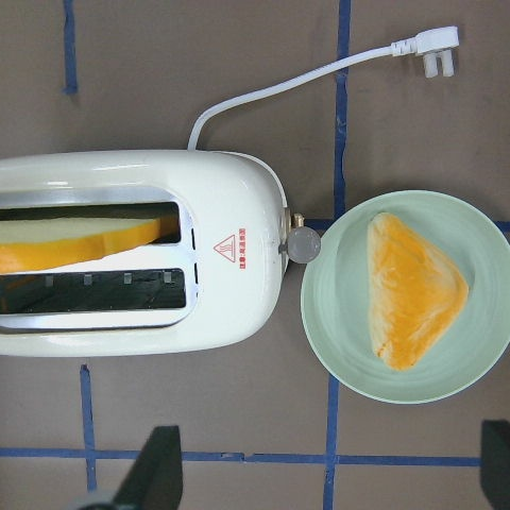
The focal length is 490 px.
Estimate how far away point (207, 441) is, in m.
0.493
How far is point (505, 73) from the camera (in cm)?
42.8
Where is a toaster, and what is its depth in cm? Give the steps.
Location: (198, 289)
Edge pixels: (120, 151), (120, 354)
Size in the image = 354 - 151 = 203 px
True size ≈ 12.6 cm
Distance = focal length * true size / size in the image = 490 * 12.6 / 203 = 30.4 cm
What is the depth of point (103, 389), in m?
0.486
